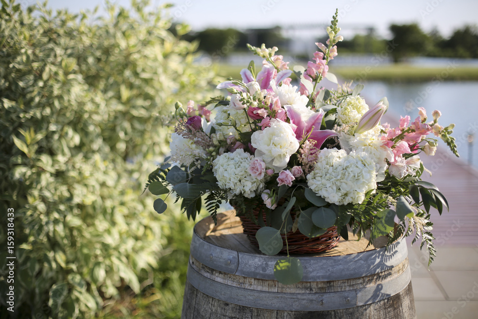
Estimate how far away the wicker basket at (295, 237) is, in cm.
94.5
